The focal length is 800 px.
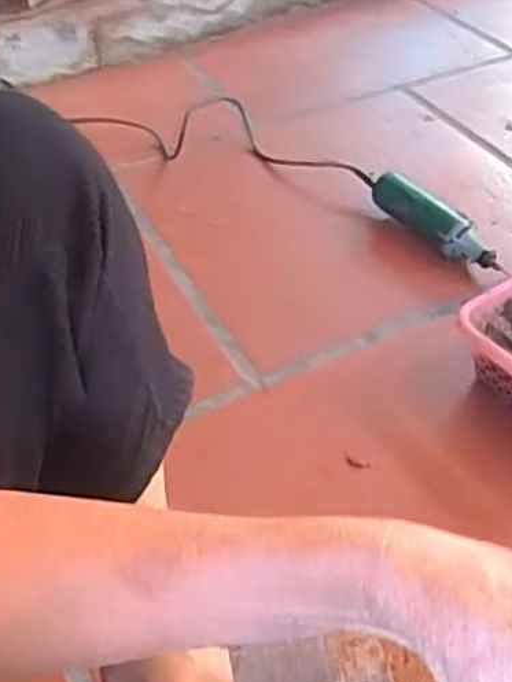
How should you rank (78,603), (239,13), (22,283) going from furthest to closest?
(239,13), (22,283), (78,603)

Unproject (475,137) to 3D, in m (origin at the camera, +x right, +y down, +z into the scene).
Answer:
(0.342, -0.313, 1.211)

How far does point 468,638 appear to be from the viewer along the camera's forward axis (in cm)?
23.3

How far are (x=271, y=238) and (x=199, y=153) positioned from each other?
9.47 inches

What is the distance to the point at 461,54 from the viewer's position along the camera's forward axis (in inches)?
56.17

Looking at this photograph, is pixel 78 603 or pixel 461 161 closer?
pixel 78 603

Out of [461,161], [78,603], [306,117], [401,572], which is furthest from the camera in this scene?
[306,117]

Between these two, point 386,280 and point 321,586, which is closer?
point 321,586

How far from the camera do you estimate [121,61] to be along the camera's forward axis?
58.53 inches

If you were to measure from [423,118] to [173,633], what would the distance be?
109.5cm

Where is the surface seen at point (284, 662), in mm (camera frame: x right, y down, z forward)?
(13, 134, 328)

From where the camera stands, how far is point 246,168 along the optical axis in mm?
1189

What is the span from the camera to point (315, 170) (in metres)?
1.132

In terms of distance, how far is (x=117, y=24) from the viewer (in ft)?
4.838

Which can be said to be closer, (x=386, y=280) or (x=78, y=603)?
(x=78, y=603)

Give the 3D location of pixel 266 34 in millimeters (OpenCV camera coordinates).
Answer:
(27, -572, 1526)

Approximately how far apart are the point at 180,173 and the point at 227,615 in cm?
98.6

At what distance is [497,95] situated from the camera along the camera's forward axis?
128.7 centimetres

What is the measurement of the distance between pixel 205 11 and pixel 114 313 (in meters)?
1.258

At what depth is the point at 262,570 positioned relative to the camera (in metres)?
0.276

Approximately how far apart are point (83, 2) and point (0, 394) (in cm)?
129.2

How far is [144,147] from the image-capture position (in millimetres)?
1266

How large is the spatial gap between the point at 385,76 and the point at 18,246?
1.149m
